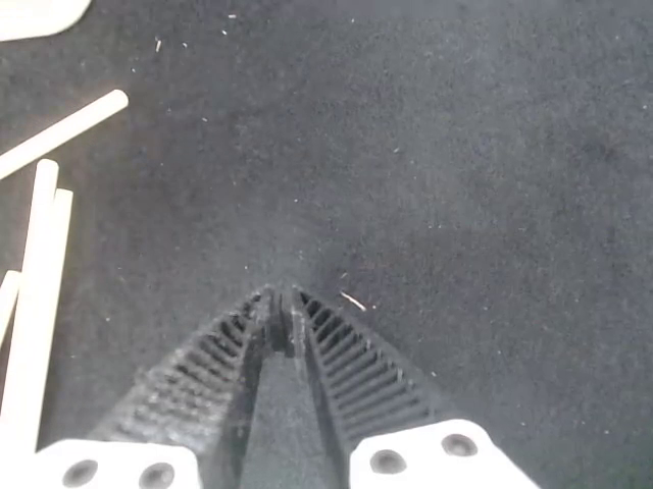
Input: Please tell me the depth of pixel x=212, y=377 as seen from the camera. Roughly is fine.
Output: approximately 10 cm
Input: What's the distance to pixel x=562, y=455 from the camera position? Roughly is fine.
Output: approximately 14 cm
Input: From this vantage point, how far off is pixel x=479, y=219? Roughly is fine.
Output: approximately 15 cm
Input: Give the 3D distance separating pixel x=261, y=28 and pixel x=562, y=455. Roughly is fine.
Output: approximately 17 cm
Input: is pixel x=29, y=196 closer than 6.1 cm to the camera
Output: no
